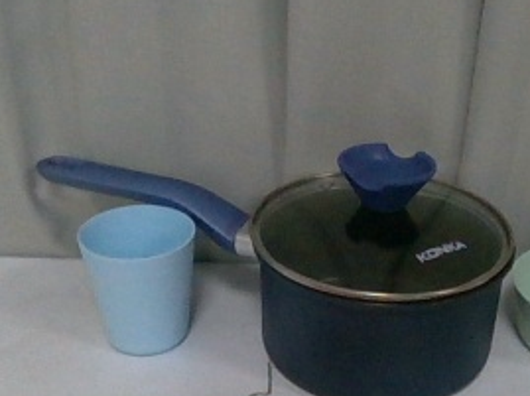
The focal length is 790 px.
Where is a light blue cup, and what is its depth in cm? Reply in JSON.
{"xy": [123, 268], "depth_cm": 49.6}
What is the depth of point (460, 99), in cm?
55.7
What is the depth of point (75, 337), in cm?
56.5
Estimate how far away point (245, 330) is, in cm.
57.8
